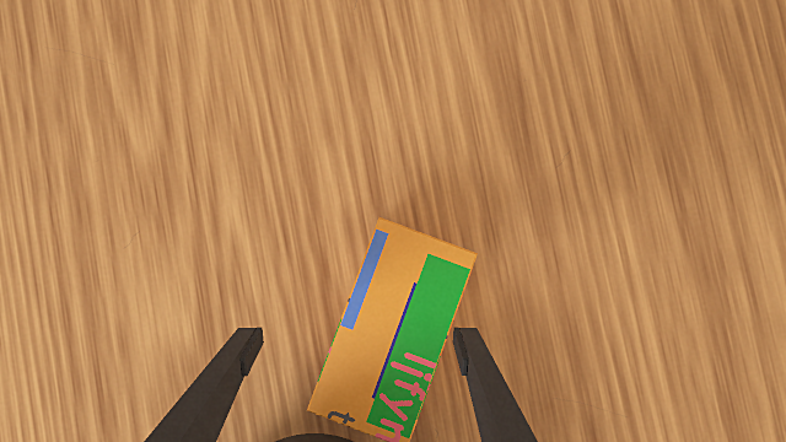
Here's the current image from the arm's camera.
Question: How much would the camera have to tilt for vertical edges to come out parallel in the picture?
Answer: 87°.

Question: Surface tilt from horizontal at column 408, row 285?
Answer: 0°.

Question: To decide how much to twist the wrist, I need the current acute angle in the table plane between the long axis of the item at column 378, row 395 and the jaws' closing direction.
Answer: 70°.

